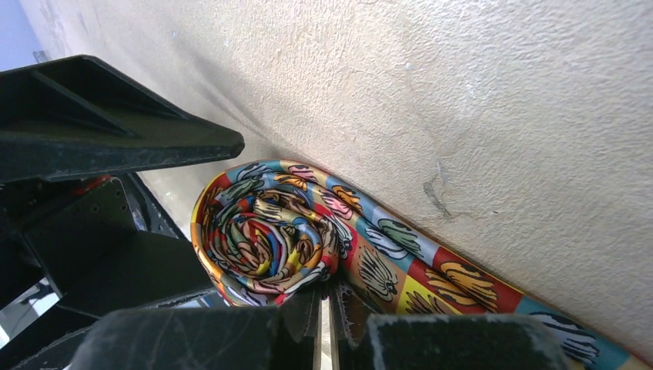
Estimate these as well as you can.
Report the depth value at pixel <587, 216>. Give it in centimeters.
6.7cm.
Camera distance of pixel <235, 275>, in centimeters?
12.1cm.
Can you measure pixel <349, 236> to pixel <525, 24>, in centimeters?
8.0cm.
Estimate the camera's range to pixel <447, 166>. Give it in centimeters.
8.6cm.
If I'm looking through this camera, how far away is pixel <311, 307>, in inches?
3.8in.
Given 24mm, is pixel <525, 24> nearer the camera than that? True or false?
False.
